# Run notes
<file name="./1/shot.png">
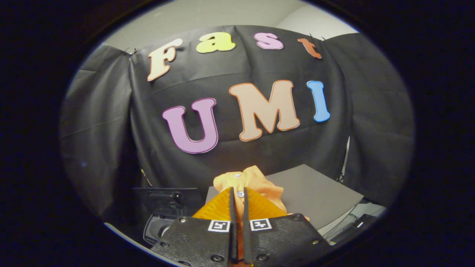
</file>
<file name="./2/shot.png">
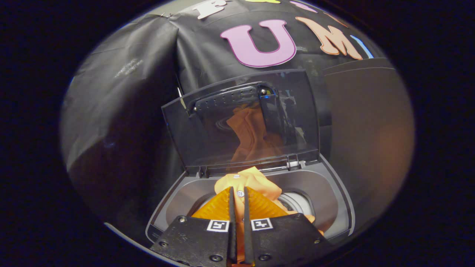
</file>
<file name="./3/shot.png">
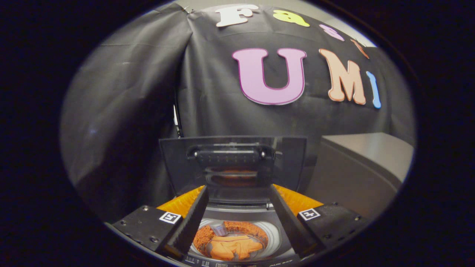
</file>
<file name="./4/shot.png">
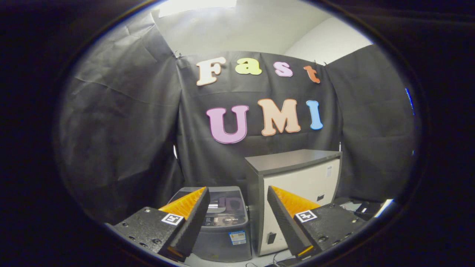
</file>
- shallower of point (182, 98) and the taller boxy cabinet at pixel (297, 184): The taller boxy cabinet at pixel (297, 184)
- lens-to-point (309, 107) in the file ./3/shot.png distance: 42.5 cm
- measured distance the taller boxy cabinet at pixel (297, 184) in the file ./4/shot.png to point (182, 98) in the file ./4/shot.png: 84.4 cm
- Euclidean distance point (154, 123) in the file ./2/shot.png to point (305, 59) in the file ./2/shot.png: 60.5 cm
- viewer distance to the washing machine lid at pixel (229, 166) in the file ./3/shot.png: 26.2 cm
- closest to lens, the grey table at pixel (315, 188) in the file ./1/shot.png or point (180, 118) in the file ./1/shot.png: The grey table at pixel (315, 188) in the file ./1/shot.png
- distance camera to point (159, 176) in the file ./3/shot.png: 34.3 cm
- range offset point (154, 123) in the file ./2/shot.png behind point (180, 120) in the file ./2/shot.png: 5.4 cm
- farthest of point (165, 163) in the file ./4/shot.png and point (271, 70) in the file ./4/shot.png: Point (271, 70) in the file ./4/shot.png
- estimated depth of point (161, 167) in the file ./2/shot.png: 33.3 cm
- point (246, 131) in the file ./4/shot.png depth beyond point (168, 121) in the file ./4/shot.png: 17.4 cm
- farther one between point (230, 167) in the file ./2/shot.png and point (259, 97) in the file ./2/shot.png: Point (230, 167) in the file ./2/shot.png
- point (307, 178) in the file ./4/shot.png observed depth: 34.1 cm
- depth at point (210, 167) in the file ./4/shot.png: 75.7 cm
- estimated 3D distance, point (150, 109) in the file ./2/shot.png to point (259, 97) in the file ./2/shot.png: 32.3 cm
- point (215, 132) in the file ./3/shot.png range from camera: 50.2 cm
